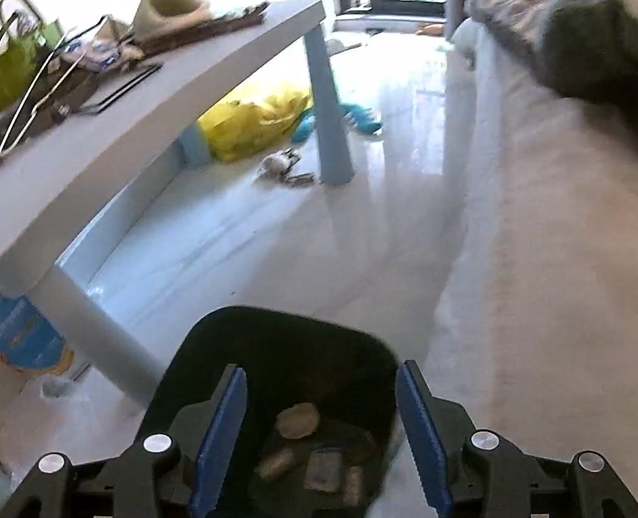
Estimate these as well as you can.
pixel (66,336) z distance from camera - 32.1 cm
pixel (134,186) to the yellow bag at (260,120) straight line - 40.3 cm
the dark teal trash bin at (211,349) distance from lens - 37.8 cm
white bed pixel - (596,349)
